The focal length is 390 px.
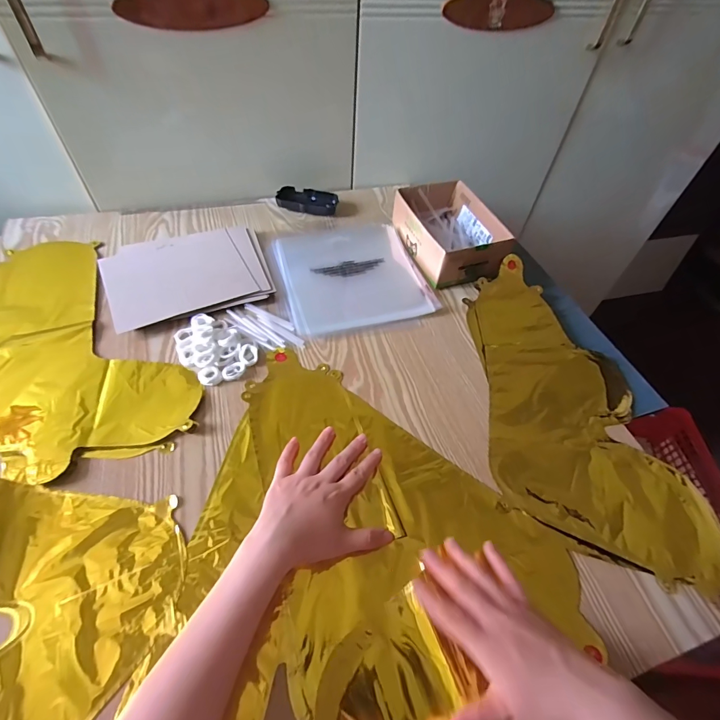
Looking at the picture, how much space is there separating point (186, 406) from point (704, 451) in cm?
96.6

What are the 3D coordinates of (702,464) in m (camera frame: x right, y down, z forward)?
(0.699, 0.213, 0.799)

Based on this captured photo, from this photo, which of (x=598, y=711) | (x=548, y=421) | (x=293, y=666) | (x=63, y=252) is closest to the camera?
(x=598, y=711)

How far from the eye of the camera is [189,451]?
432 mm

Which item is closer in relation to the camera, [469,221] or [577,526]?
[577,526]

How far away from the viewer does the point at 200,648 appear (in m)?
0.273

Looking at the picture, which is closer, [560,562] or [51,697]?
[51,697]

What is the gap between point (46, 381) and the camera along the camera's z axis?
18.71 inches

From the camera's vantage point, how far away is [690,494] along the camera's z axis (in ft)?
1.423

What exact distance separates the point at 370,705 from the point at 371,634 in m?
0.046

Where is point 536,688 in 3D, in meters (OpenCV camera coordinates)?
(0.127, 0.237, 0.282)

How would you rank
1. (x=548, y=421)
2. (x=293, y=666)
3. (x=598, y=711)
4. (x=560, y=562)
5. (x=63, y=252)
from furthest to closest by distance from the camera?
(x=63, y=252) → (x=548, y=421) → (x=560, y=562) → (x=293, y=666) → (x=598, y=711)

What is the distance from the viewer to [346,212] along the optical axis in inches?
29.36

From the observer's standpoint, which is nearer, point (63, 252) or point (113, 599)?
point (113, 599)

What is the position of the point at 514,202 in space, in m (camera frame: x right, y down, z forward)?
(0.394, -0.402, 0.997)

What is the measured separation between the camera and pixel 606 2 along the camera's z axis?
0.662 metres

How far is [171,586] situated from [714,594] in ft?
1.668

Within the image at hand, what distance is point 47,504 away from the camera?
38.3 centimetres

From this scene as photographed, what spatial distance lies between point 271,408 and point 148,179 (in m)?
0.499

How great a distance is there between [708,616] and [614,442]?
17.5 centimetres

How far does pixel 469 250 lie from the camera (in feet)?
1.913

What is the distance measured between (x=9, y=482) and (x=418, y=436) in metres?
0.428

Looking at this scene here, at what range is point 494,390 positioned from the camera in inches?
19.91
